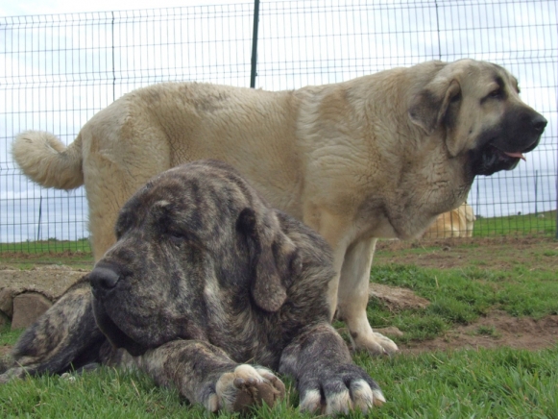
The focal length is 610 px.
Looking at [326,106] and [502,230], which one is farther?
[502,230]

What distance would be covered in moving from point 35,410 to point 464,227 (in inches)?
342

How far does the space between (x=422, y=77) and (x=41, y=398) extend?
3189mm

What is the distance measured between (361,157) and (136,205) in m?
1.79

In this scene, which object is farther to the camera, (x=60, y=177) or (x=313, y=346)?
(x=60, y=177)

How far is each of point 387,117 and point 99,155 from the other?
2.03 metres

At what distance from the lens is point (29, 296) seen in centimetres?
505

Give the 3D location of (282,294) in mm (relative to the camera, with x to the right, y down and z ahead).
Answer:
(16, 357, 2574)

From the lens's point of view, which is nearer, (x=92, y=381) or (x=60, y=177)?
(x=92, y=381)

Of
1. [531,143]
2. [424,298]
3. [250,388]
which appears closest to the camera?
[250,388]

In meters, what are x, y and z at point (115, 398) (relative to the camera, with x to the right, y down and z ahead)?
(-0.57, 0.66, 2.14)

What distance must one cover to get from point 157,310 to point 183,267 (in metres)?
0.21

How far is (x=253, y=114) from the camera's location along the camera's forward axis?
450 centimetres

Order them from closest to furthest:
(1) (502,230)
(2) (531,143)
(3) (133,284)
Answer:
(3) (133,284)
(2) (531,143)
(1) (502,230)

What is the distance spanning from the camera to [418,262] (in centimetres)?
693

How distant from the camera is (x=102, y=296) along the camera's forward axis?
7.63ft

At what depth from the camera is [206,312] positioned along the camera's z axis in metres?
2.54

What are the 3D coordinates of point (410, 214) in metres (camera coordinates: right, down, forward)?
(0.88, 0.04, 4.08)

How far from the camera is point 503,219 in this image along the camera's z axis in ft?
30.6

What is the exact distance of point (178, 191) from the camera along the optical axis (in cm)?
264

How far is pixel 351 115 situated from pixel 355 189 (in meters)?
0.59

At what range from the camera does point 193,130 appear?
4.45 metres

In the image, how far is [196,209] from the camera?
8.51 ft
